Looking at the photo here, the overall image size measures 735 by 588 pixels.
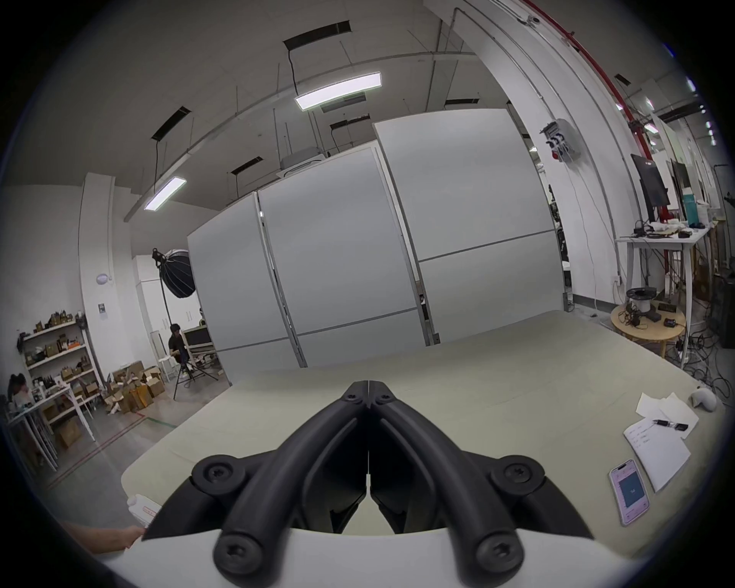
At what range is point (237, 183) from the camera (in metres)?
6.46

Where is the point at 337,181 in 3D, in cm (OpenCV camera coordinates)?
(-21.3, -80.7, 141.6)

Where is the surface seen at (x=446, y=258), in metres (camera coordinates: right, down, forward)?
(0.529, -0.238, 1.388)

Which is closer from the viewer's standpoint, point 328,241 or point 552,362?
point 552,362

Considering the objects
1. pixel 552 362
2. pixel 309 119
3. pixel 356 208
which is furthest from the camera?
pixel 309 119

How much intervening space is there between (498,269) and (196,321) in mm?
7269

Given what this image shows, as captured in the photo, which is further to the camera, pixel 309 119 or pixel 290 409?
pixel 309 119

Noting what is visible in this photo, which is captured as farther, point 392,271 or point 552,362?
point 392,271

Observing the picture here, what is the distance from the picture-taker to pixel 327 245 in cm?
148.9

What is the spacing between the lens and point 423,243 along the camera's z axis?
1396mm

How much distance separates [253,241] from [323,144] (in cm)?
656.7

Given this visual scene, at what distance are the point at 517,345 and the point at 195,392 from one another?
3.62 meters

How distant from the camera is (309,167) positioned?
1427 millimetres

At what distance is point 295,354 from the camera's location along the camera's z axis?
1.63 m

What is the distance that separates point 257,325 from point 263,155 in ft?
21.60

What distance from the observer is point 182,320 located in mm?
4691

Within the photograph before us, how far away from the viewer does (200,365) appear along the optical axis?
358.0 cm

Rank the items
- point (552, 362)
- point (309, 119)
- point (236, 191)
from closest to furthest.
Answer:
1. point (552, 362)
2. point (309, 119)
3. point (236, 191)

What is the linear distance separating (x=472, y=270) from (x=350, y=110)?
623.9cm

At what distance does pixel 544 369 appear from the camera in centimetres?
55.3

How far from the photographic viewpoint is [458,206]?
1327 mm

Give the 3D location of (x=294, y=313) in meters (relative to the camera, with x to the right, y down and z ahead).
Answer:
(-0.550, 0.146, 1.594)

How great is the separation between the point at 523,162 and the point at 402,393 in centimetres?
181.4
